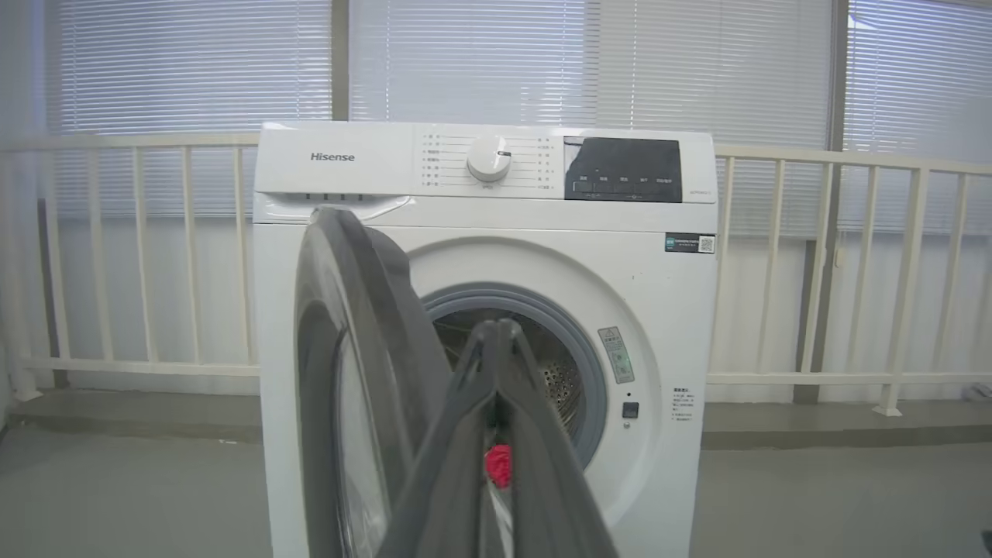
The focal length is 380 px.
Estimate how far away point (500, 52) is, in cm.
113.1
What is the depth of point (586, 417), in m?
0.50
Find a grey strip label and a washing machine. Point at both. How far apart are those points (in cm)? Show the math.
Grey strip label: at (611, 338), depth ≈ 48.7 cm
Washing machine: at (549, 222), depth ≈ 45.5 cm
Gap across the image ≈ 16.7 cm
Depth gap = 48.7 − 45.5 = 3.2 cm
Straight-line distance = √(gap across the image² + depth gap²) = √(16.7² + 3.2²) = 17.0 cm
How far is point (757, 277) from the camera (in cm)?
121.9
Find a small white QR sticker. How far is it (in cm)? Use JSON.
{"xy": [707, 241], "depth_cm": 46.0}
